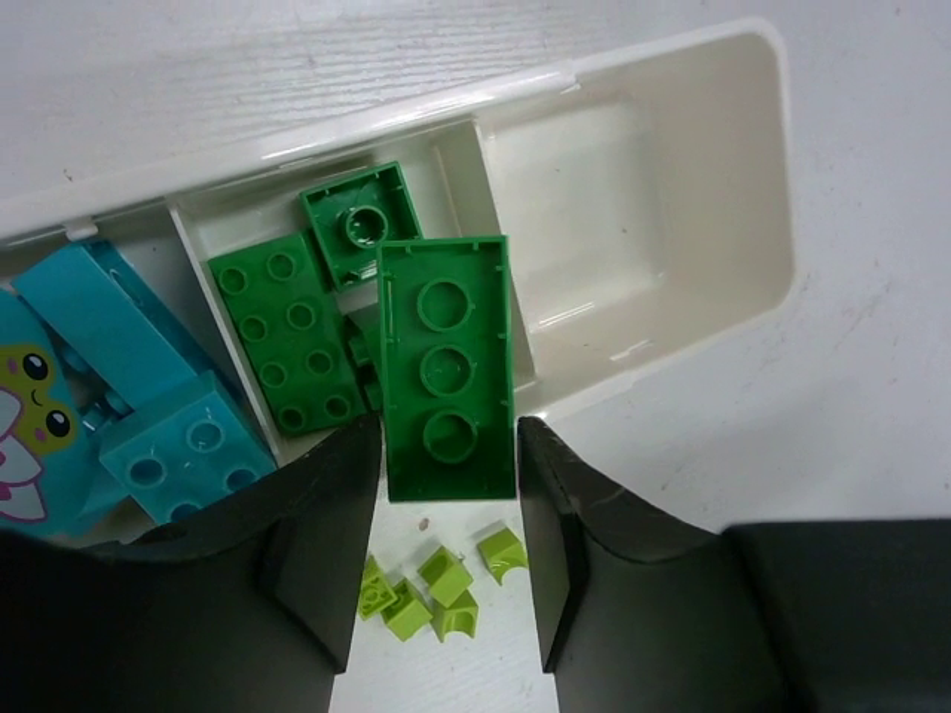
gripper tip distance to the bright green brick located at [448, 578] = 0.11 m
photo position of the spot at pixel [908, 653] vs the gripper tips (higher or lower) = lower
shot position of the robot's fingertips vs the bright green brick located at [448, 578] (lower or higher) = higher
